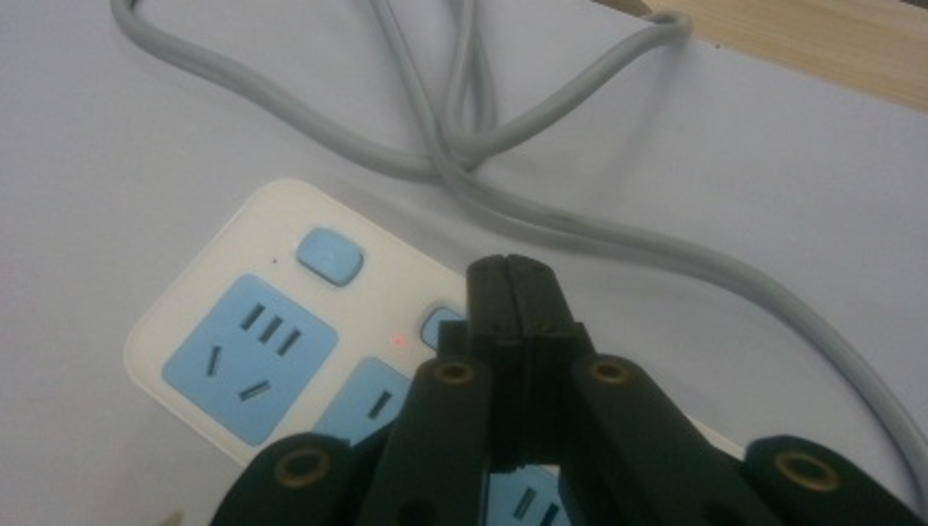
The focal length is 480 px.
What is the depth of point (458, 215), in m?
0.173
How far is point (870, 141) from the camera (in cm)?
19.2
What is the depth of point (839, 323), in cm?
16.3
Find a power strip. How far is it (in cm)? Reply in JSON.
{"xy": [279, 345], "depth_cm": 12.5}
